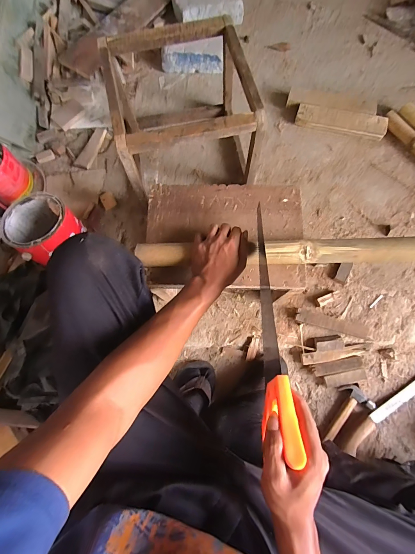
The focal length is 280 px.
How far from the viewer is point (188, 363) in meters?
0.74

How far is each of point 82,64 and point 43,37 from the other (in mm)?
189

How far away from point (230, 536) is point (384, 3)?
1.54 meters

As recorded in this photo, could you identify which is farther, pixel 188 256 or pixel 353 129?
pixel 353 129

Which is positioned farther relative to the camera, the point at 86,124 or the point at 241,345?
the point at 86,124

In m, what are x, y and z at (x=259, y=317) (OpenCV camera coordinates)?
(0.138, 0.109, 0.730)

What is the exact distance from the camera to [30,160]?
863 mm

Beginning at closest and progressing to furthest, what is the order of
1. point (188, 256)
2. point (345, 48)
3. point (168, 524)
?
1. point (168, 524)
2. point (188, 256)
3. point (345, 48)

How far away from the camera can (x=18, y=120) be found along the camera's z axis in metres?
0.85

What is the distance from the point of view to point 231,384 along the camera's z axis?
0.73 metres

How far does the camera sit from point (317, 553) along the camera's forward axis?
300 mm

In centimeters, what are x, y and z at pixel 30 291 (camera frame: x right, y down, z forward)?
(-41.8, 3.6, 65.5)

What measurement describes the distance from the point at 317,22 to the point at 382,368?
3.822 feet

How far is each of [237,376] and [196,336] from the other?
0.15m

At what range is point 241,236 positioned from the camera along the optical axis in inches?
19.61

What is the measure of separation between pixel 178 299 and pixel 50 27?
44.57 inches

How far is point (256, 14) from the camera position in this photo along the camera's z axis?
995 millimetres

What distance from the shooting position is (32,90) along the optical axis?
88.7 centimetres

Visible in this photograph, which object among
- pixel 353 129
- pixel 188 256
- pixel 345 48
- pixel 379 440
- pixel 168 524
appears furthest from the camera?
pixel 345 48

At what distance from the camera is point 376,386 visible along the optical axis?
71.4 centimetres

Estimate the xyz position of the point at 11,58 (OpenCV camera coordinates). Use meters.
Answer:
(-0.605, -0.670, 0.867)

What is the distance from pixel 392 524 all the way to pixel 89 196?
0.97m

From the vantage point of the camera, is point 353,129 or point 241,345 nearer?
point 241,345
